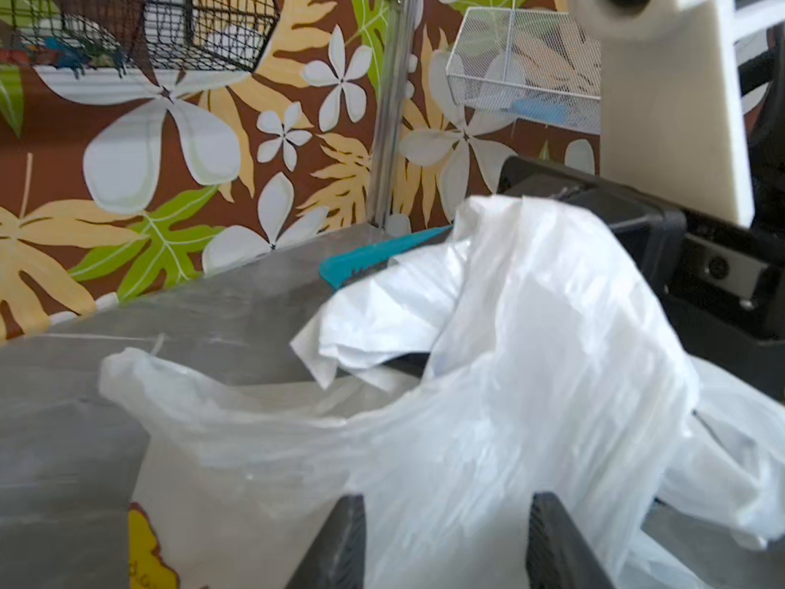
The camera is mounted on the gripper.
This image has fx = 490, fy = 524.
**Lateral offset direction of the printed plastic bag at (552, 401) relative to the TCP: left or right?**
Right

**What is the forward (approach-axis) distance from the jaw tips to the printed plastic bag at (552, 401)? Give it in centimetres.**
1.2 centimetres

